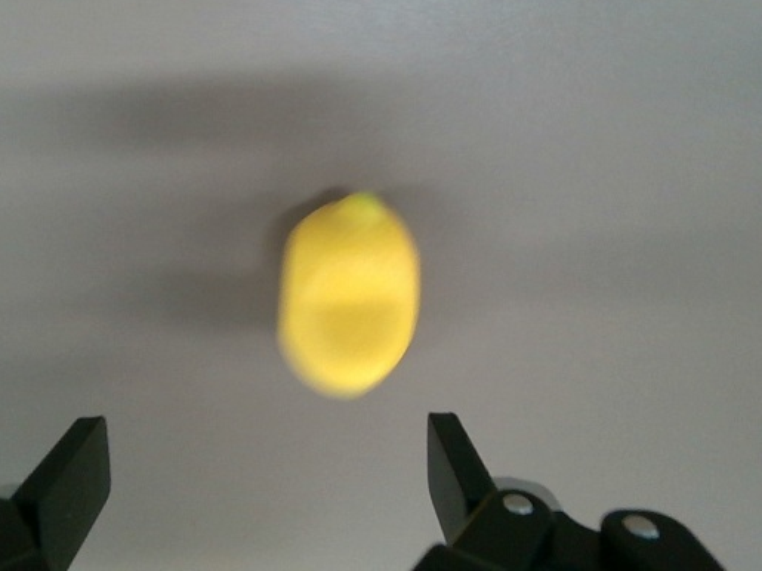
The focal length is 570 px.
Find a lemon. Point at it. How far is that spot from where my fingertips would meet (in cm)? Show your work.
Where the fingertips would meet: pixel (267, 426), depth: about 16.4 cm
Lemon: pixel (348, 295), depth: about 23.3 cm
Forward = object depth - fingertip depth = 23.3 - 16.4 = 6.9 cm
Right of the fingertips: about 2.8 cm
Down from the fingertips: about -2.9 cm
Total distance = sqrt(forward^2 + right^2 + down^2) = sqrt(6.9^2 + 2.8^2 + (-2.9)^2) = 8.0 cm
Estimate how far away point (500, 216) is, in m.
0.271
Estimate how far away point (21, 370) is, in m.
0.297
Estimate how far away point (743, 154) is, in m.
0.261
